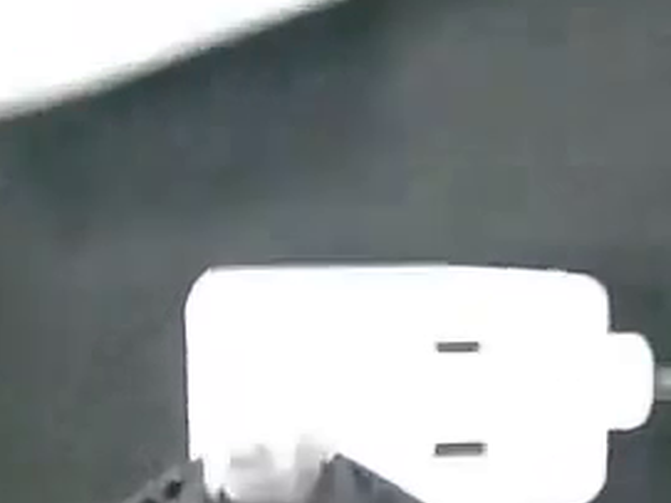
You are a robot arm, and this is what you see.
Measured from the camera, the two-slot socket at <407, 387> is 133 millimetres away.
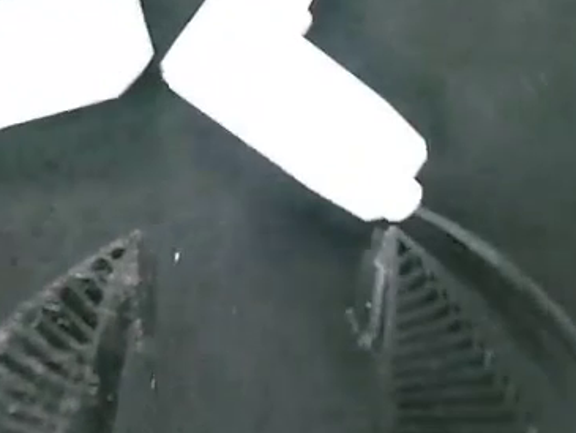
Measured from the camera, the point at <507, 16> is 153 millimetres away.
